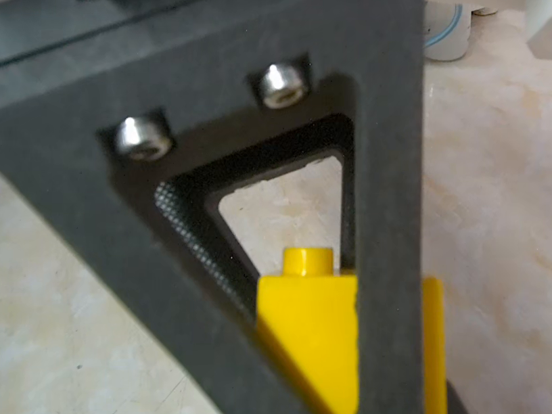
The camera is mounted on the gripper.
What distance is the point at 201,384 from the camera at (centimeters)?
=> It's 7.1 cm away.
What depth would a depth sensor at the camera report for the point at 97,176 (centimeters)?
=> Approximately 6.5 cm.
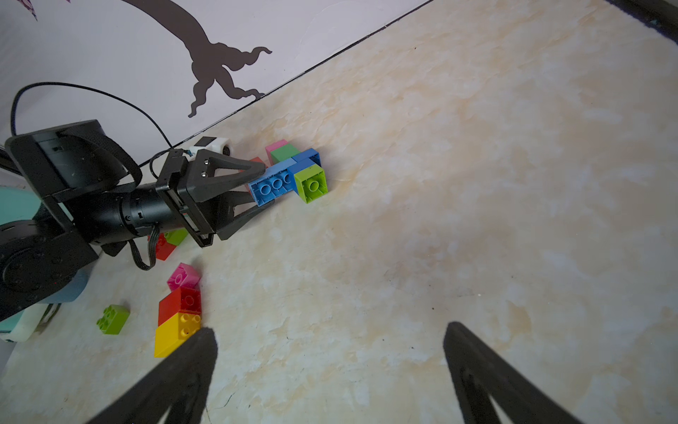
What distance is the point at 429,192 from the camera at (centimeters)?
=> It's 25.8 cm away.
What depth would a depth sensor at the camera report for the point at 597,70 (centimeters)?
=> Approximately 23.7 cm.
